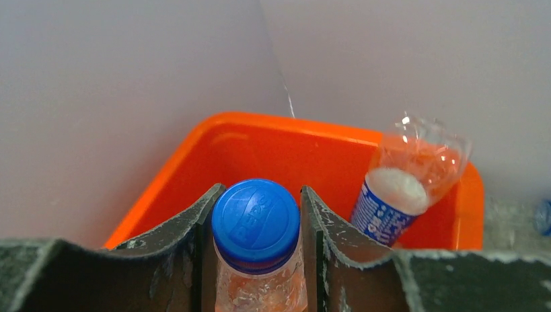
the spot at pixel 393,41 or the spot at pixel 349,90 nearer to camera spot at pixel 393,41
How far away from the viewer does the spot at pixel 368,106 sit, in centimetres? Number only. 57.8
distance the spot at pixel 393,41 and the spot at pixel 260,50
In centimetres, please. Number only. 22.7
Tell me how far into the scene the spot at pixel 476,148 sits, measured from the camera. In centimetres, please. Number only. 52.3
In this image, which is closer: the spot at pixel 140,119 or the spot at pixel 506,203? spot at pixel 140,119
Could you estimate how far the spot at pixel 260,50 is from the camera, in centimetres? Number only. 52.8
